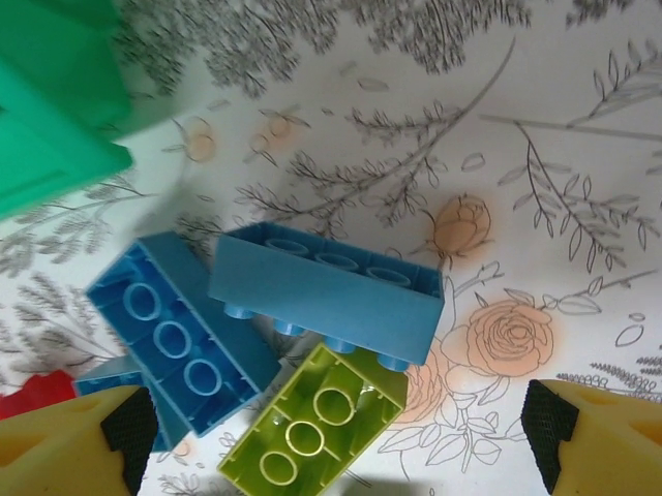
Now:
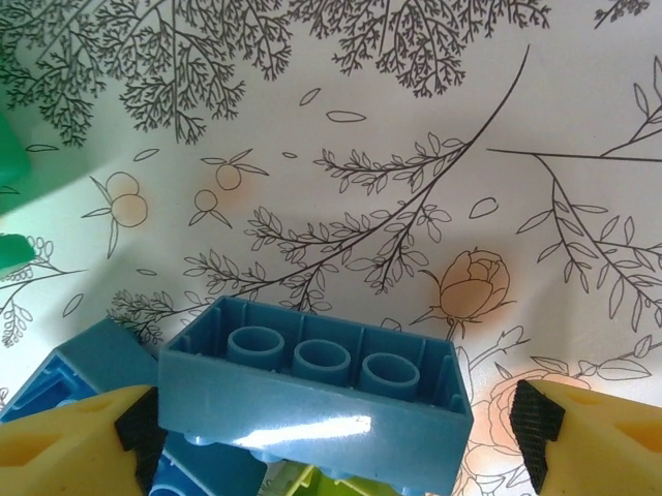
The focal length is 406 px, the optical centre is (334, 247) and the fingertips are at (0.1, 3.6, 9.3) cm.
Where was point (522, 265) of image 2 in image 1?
[501, 210]
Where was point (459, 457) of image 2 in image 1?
[431, 334]
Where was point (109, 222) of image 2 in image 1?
[182, 157]
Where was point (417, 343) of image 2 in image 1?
[413, 268]
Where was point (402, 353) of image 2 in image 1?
[400, 272]
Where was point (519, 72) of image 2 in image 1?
[507, 59]
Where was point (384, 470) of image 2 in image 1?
[374, 341]
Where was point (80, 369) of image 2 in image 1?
[152, 257]
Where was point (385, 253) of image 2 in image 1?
[393, 194]
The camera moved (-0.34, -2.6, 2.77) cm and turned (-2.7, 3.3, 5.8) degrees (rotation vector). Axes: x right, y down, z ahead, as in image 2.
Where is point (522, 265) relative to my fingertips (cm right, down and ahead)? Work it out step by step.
In image 1: (501, 210)
Lens distortion: small
Without the rotation = (501, 210) rotated by (2.7, -3.3, -5.8) degrees = (470, 176)
Parallax in y = 176 - 265 = -89 px
Pixels from centre = 176 - 247 = -71 px
Depth = (focal length × move down - pixels from centre × move ahead) / parallax = (406 × (-2.6) - (-71) × 2.77) / (-89) = (-1055.6 - (-196.67)) / (-89) = -858.93 / (-89) = 9.7 cm
Right of the camera = (x - centre x) × depth / focal length = (522 - 334) × 9.7 / 406 = 4.5 cm
Down from the camera = (y - centre y) × depth / focal length = (265 - 247) × 9.7 / 406 = 0.4 cm
Offset = (right, down, depth) - fingertips = (4.5, 0.4, 9.7) - (0.1, 3.6, 9.3) = (4.4, -3.2, 0.4) cm
Between the fingers? no
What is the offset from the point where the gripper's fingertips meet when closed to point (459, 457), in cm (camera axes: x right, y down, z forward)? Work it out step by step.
In image 1: (431, 334)
Lens distortion: small
Without the rotation = (431, 334) rotated by (2.7, -3.3, -5.8) degrees = (413, 304)
Parallax in y = 304 - 457 = -153 px
Pixels from centre = 304 - 247 = 57 px
Depth = (focal length × move down - pixels from centre × move ahead) / parallax = (406 × (-2.6) - 57 × 2.77) / (-153) = (-1055.6 - 157.89) / (-153) = -1213.49 / (-153) = 7.9 cm
Right of the camera = (x - centre x) × depth / focal length = (459 - 334) × 7.9 / 406 = 2.4 cm
Down from the camera = (y - centre y) × depth / focal length = (457 - 247) × 7.9 / 406 = 4.1 cm
Offset = (right, down, depth) - fingertips = (2.4, 4.1, 7.9) - (0.1, 3.6, 9.3) = (2.3, 0.5, -1.4) cm
Between the fingers? maybe
